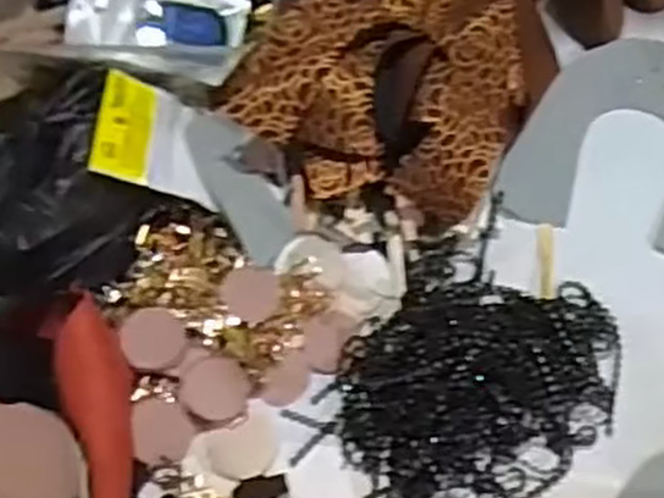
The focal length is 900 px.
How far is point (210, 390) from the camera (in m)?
0.494
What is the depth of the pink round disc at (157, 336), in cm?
50.0
